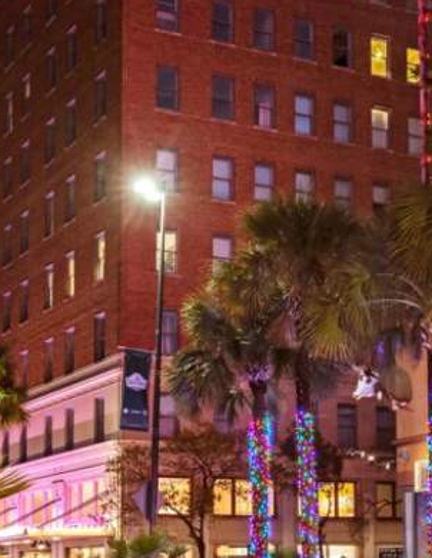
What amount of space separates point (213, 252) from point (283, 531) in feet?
38.9

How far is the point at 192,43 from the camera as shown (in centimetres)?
6331

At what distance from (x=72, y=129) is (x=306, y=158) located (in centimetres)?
1064

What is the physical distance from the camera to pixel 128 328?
60.1 m

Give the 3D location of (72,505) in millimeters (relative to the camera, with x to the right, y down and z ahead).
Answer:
(-6046, 9517, 63515)

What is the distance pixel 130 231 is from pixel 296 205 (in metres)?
31.7

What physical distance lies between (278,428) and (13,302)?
2030 centimetres

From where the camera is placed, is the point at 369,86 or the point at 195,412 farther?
the point at 369,86

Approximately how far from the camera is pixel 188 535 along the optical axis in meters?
61.5

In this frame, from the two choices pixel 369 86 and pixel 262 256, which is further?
pixel 369 86

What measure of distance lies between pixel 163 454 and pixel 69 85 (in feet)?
61.9

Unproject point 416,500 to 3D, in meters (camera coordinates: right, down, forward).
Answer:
(5.75, 6.31, 43.01)

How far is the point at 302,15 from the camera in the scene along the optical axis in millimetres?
67109

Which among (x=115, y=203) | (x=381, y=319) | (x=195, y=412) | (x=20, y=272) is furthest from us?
(x=20, y=272)

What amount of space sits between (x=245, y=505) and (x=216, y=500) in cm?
230

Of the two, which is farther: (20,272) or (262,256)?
(20,272)

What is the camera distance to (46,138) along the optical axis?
2791 inches

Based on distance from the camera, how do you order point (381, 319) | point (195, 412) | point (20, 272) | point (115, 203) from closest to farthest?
point (381, 319) < point (195, 412) < point (115, 203) < point (20, 272)

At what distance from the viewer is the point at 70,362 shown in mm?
66551

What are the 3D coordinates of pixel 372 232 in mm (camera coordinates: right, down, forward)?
(2902, -861, 27589)

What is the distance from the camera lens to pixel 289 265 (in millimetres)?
28896

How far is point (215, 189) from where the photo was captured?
6377 cm

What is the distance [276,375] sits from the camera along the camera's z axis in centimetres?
3105
